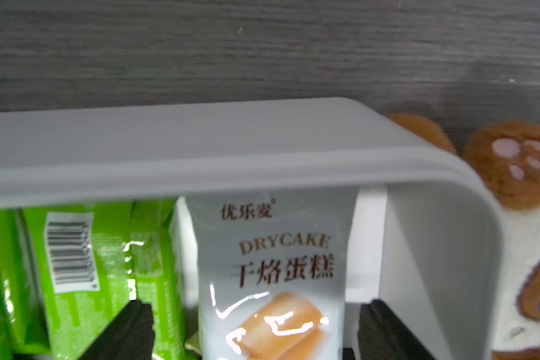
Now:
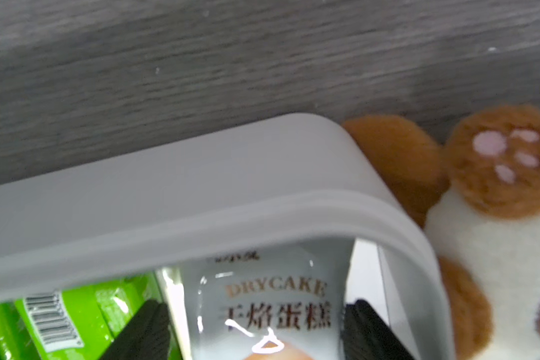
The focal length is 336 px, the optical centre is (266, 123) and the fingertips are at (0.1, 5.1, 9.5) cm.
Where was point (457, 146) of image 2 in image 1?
[479, 147]
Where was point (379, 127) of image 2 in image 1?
[418, 124]
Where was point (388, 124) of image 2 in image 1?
[421, 123]
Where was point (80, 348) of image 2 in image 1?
[93, 292]
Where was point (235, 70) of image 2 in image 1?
[310, 47]
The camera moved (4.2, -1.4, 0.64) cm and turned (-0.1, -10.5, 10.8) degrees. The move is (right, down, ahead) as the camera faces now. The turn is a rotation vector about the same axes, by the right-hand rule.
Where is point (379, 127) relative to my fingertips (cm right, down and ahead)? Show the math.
Same point in image 1: (418, 124)
Lens distortion: small
Corrected for the turn = (418, 124) rotated by (0.1, 10.5, -10.8) degrees = (497, 86)
Shift in x = 497 - 379 = 118 px
Pixels from centre = 497 - 266 = 231 px
Depth = (focal length · move right - pixels from centre · move ahead) / shift = (336 · 4.2 - 231 · 0.64) / 118 = (1411.2 - 147.84) / 118 = 1263.36 / 118 = 10.7 cm
Right of the camera = (x - centre x) · depth / focal length = (379 - 266) · 10.7 / 336 = 3.6 cm
Down from the camera = (y - centre y) · depth / focal length = (127 - 123) · 10.7 / 336 = 0.1 cm
Offset = (right, down, depth) - fingertips = (3.6, 0.1, 10.7) - (0.1, 5.1, 9.5) = (3.5, -5.0, 1.2) cm
Between the fingers? no
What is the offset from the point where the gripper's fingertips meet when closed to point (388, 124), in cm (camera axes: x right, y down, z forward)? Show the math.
Same point in image 1: (421, 123)
Lens distortion: small
Corrected for the turn = (421, 123) rotated by (0.1, 10.5, -10.8) degrees = (500, 84)
Shift in x = 500 - 388 = 112 px
Pixels from centre = 500 - 266 = 234 px
Depth = (focal length · move right - pixels from centre · move ahead) / shift = (336 · 4.2 - 234 · 0.64) / 112 = (1411.2 - 149.76) / 112 = 1261.44 / 112 = 11.3 cm
Right of the camera = (x - centre x) · depth / focal length = (388 - 266) · 11.3 / 336 = 4.1 cm
Down from the camera = (y - centre y) · depth / focal length = (124 - 123) · 11.3 / 336 = 0.0 cm
Offset = (right, down, depth) - fingertips = (4.1, 0.0, 11.3) - (0.1, 5.1, 9.5) = (4.0, -5.1, 1.8) cm
Between the fingers? no
